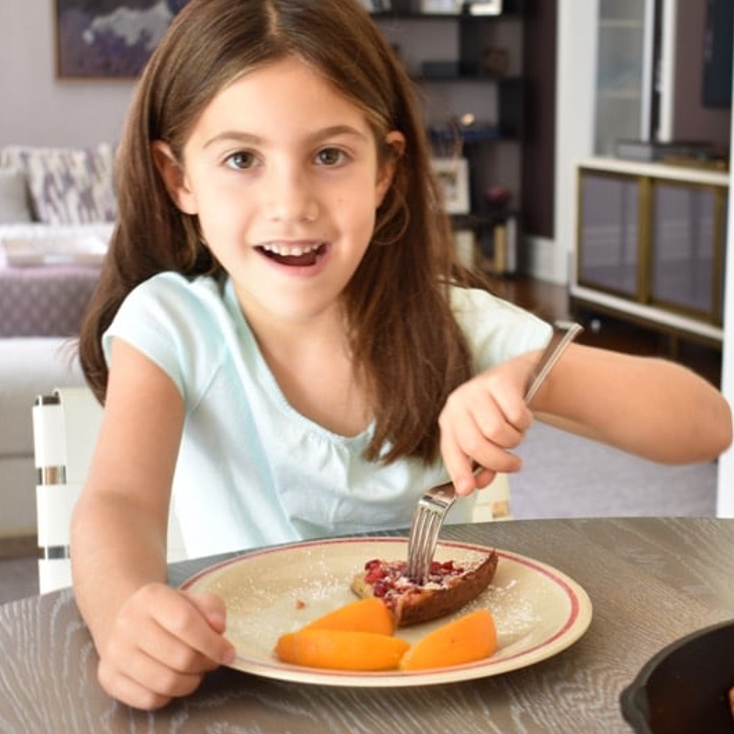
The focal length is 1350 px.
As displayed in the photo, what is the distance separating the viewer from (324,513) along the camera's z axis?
1.32 metres

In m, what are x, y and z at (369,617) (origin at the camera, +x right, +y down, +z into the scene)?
(0.00, 0.16, 0.85)

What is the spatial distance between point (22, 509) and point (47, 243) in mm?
1607

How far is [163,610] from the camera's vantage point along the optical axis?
782mm

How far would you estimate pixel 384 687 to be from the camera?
80 cm

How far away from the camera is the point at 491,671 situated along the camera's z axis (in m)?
0.77

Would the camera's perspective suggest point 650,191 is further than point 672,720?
Yes

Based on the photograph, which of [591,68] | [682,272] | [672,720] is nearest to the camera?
[672,720]

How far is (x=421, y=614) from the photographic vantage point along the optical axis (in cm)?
90

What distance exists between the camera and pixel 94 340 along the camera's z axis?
1381 mm

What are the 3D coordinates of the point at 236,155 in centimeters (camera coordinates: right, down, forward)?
(-11, -18, 118)

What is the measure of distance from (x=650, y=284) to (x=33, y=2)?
11.9ft

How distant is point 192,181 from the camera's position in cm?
125

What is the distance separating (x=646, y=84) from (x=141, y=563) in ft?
22.6

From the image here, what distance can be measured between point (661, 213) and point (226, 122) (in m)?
4.53

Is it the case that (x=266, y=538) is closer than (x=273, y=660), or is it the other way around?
(x=273, y=660)

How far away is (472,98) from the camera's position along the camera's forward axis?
794 cm

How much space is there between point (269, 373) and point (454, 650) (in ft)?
1.83

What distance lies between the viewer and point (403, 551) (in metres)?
1.04

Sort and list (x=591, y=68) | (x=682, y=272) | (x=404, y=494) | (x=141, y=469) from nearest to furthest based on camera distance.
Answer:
(x=141, y=469) → (x=404, y=494) → (x=682, y=272) → (x=591, y=68)

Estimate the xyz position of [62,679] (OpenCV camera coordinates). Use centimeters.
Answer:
(-19, 19, 83)

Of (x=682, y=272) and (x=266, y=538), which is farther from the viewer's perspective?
(x=682, y=272)

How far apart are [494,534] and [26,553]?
2.40 m
